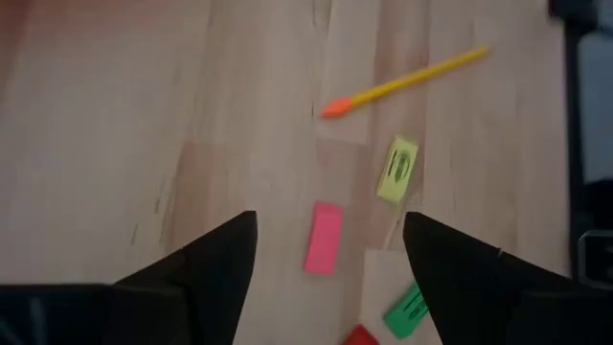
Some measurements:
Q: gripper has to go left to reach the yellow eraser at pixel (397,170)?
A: No
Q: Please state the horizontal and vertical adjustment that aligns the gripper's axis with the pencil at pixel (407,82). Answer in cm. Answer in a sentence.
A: Getting the TCP in line with the pencil at pixel (407,82) takes 7.1 centimetres to the right and 4.0 centimetres up.
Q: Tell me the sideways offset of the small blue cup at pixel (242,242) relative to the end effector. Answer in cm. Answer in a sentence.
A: The camera can't see the small blue cup from here.
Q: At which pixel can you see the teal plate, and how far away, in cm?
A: I don't see the teal plate anywhere in the frame.
